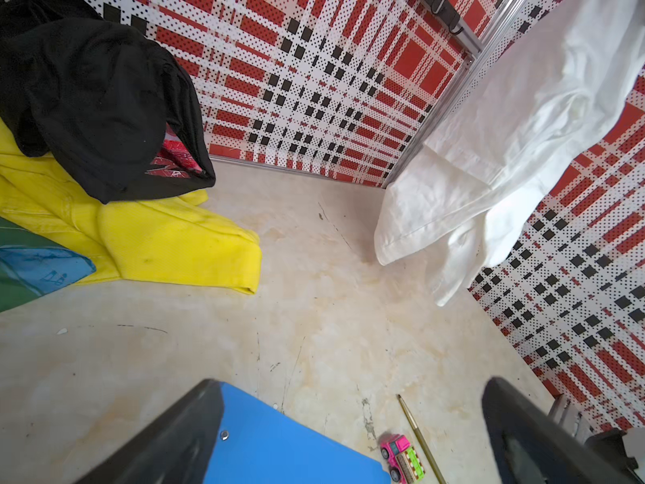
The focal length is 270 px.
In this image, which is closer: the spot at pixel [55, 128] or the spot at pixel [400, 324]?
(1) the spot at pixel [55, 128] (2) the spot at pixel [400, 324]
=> (1) the spot at pixel [55, 128]
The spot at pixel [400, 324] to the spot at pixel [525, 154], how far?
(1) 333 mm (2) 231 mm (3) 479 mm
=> (1) 333 mm
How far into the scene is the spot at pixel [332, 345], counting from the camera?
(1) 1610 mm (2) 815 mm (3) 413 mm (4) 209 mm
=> (3) 413 mm
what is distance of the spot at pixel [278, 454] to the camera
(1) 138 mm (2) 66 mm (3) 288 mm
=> (3) 288 mm
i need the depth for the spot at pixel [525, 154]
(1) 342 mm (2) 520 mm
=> (1) 342 mm
